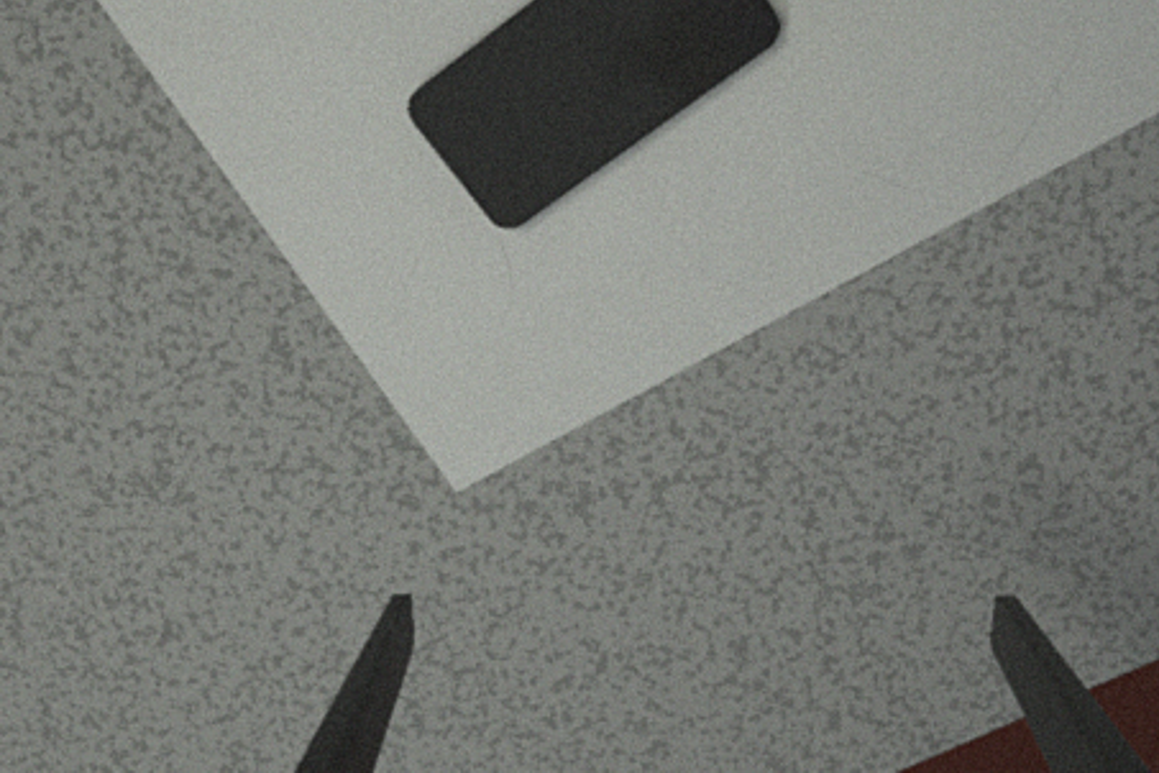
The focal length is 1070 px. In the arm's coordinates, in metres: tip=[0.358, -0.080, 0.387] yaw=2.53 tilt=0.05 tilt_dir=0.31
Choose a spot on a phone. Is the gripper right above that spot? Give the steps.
Phone: at (594, 62)
Spot straight below the gripper: (686, 181)
Offset right in the picture ~ -0.037 m
Offset up in the picture ~ 0.050 m
Picture right, in the arm's axes = (cos(yaw), sin(yaw)) = (cos(2.53), sin(2.53)) = (-0.819, 0.574)
Picture up, in the arm's axes = (-sin(yaw), cos(yaw)) = (-0.574, -0.819)
Move = offset right * picture right + offset up * picture up = -0.037 * (-0.819, 0.574) + 0.050 * (-0.574, -0.819) = (0.002, -0.062) m
Goal = tip + move = (0.358, -0.080) + (0.002, -0.062) = (0.360, -0.142) m
Length of the move = sqrt(0.002**2 + (-0.062)**2) = 0.062 m
Lined up (within 0.02 m)? 0.062 >= 0.02, so no
